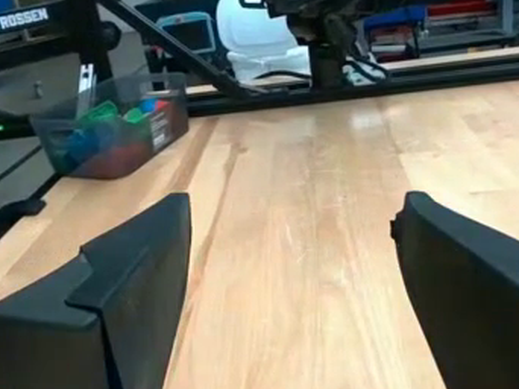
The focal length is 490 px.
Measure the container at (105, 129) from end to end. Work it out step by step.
Actual size ≈ 20.0 cm
Opposite edges: (50, 159), (184, 95)
Size in pixels = √((184 − 50)² + (159 − 95)²) = 148 px
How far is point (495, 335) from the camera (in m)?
0.071
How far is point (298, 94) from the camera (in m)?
0.767
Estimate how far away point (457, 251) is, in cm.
8.1
